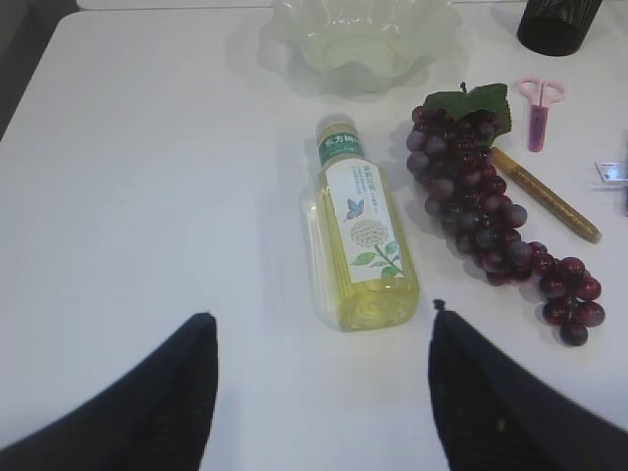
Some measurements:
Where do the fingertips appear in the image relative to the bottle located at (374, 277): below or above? Below.
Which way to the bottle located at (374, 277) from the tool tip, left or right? Right.
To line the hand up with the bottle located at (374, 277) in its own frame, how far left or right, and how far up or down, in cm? Right by 3.8 cm / down by 8.6 cm.
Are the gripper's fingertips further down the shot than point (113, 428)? Nope.
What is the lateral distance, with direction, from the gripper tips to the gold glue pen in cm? Right by 19.3 cm.
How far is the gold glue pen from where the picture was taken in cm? 46.6 cm.
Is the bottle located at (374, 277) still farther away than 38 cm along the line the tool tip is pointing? Nope.
